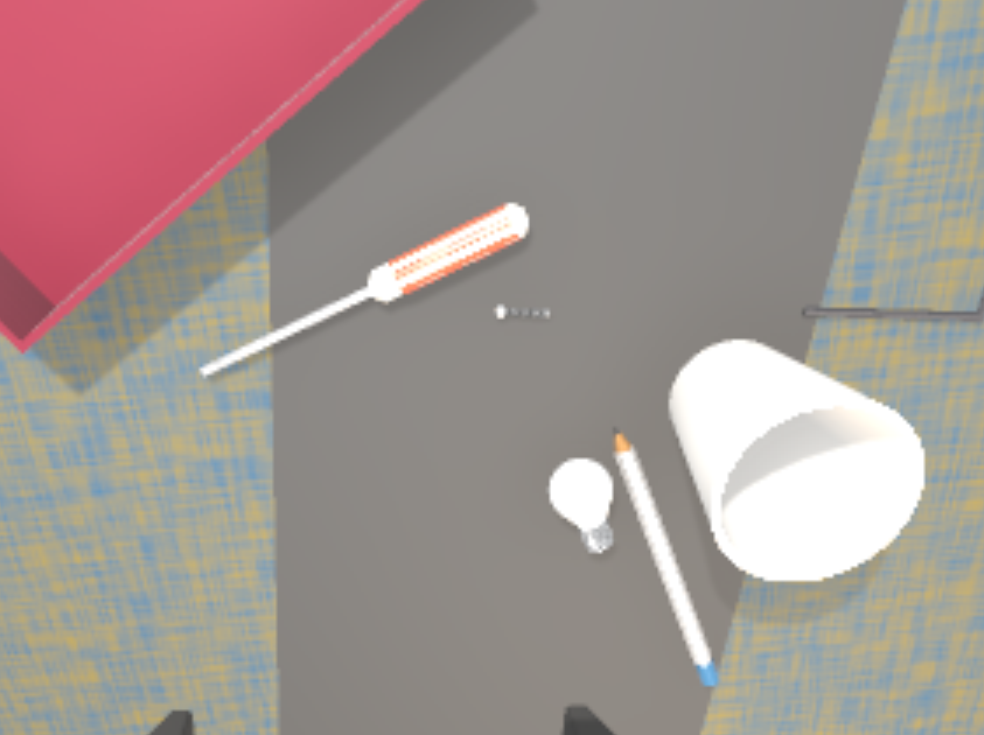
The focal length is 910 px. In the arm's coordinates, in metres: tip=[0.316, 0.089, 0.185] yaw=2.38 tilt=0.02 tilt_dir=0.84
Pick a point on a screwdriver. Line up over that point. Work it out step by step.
Screwdriver: pixel (407, 271)
Where the gripper would land: (374, 263)
Gap right in the picture ~ 0.011 m
Gap up in the picture ~ 0.000 m
Picture right, in the arm's axes = (cos(yaw), sin(yaw)) = (cos(2.38), sin(2.38)) = (-0.724, 0.690)
Picture up, in the arm's axes = (-sin(yaw), cos(yaw)) = (-0.690, -0.724)
Move = gap right * picture right + gap up * picture up = 0.011 * (-0.724, 0.690) + 0.000 * (-0.690, -0.724) = (-0.008, 0.008) m
New position = tip + move = (0.316, 0.089) + (-0.008, 0.008) = (0.308, 0.097) m
Distance to move = sqrt((-0.008)**2 + 0.008**2) = 0.011 m
Lined up before moving (within 0.02 m)? 0.011 < 0.02, so yes
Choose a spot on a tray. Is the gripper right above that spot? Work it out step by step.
Tray: pixel (68, 19)
Where the gripper would land: (374, 263)
Gap right in the picture ~ -0.095 m
Gap up in the picture ~ 0.078 m
Picture right, in the arm's axes = (cos(yaw), sin(yaw)) = (cos(2.38), sin(2.38)) = (-0.724, 0.690)
Picture up, in the arm's axes = (-sin(yaw), cos(yaw)) = (-0.690, -0.724)
Move = gap right * picture right + gap up * picture up = -0.095 * (-0.724, 0.690) + 0.078 * (-0.690, -0.724) = (0.015, -0.122) m
New position = tip + move = (0.316, 0.089) + (0.015, -0.122) = (0.331, -0.033) m
Distance to move = sqrt(0.015**2 + (-0.122)**2) = 0.123 m
Lined up (within 0.02 m)? 0.123 >= 0.02, so no
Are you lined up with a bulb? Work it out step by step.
Bulb: pixel (583, 498)
Where the gripper would land: (374, 263)
Gap right in the picture ~ 0.078 m
Gap up in the picture ~ -0.083 m
Picture right, in the arm's axes = (cos(yaw), sin(yaw)) = (cos(2.38), sin(2.38)) = (-0.724, 0.690)
Picture up, in the arm's axes = (-sin(yaw), cos(yaw)) = (-0.690, -0.724)
Move = gap right * picture right + gap up * picture up = 0.078 * (-0.724, 0.690) + (-0.083) * (-0.690, -0.724) = (0.001, 0.114) m
New position = tip + move = (0.316, 0.089) + (0.001, 0.114) = (0.317, 0.203) m
Distance to move = sqrt(0.001**2 + 0.114**2) = 0.114 m
Lined up (within 0.02 m)? 0.114 >= 0.02, so no
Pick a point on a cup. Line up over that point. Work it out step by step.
Cup: pixel (796, 470)
Where the gripper would land: (374, 263)
Gap right in the picture ~ 0.153 m
Gap up in the picture ~ -0.069 m
Picture right, in the arm's axes = (cos(yaw), sin(yaw)) = (cos(2.38), sin(2.38)) = (-0.724, 0.690)
Picture up, in the arm's axes = (-sin(yaw), cos(yaw)) = (-0.690, -0.724)
Move = gap right * picture right + gap up * picture up = 0.153 * (-0.724, 0.690) + (-0.069) * (-0.690, -0.724) = (-0.063, 0.156) m
New position = tip + move = (0.316, 0.089) + (-0.063, 0.156) = (0.253, 0.245) m
Distance to move = sqrt((-0.063)**2 + 0.156**2) = 0.168 m
Lined up before moving (within 0.02 m)? 0.168 >= 0.02, so no
